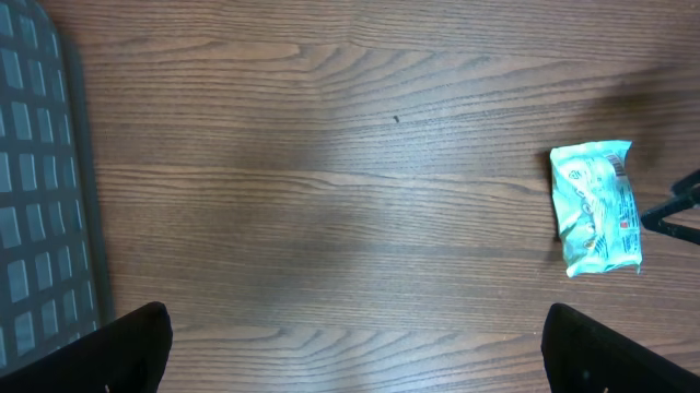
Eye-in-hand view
<question>Work out how far left or right the barcode is from the claw. In centimeters, please.</question>
<answer>24.6 cm to the right.</answer>
<question>How far does the TCP still need to travel forward to reach the level of the barcode in centimeters?</question>
<answer>24.2 cm.</answer>
